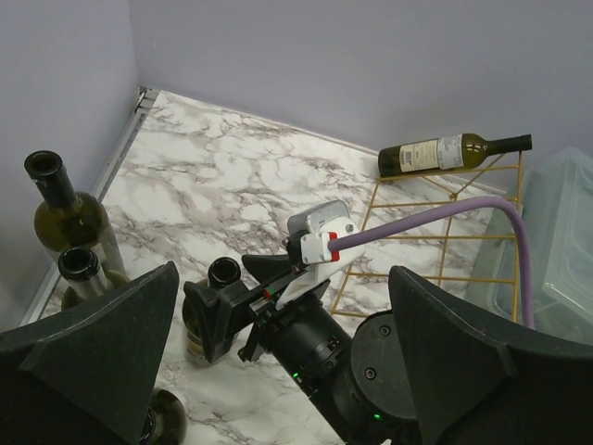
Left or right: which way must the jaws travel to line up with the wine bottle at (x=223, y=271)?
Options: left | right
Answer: left
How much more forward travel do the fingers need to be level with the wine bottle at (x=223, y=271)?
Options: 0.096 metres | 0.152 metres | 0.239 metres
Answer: 0.096 metres
